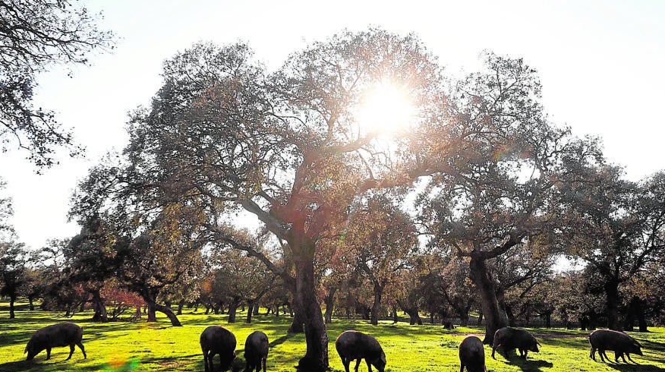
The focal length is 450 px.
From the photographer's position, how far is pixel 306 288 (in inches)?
771

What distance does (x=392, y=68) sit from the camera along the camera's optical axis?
62.7 ft

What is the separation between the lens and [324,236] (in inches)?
835

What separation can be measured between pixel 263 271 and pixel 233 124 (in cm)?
4569

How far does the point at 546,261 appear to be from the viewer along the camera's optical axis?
2171 inches

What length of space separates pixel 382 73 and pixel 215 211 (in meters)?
10.7

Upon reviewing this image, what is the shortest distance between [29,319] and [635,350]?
74.5 metres

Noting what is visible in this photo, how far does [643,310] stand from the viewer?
2730 inches

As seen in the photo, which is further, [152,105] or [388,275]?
[388,275]

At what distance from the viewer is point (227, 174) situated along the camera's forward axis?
19070 millimetres

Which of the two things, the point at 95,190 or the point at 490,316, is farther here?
the point at 490,316

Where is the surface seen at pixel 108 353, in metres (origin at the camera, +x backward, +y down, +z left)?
(-24.33, 9.46, 12.71)

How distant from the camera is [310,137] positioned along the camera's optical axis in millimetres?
19500

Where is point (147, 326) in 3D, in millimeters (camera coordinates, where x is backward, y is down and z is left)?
(-51077, 16578, 21813)

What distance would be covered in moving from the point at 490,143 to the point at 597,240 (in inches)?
690

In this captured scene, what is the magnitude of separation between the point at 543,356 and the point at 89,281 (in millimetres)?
49266

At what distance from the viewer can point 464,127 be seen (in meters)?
19.3

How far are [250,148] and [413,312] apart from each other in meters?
62.9

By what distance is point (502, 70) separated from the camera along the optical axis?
883 inches

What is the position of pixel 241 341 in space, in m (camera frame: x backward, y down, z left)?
(-30.67, 10.90, 6.44)

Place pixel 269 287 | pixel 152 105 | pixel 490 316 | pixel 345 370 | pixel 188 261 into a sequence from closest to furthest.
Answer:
pixel 345 370 → pixel 152 105 → pixel 188 261 → pixel 490 316 → pixel 269 287

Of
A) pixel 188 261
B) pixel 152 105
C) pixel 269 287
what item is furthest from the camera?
pixel 269 287

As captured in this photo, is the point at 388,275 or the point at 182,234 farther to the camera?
the point at 388,275
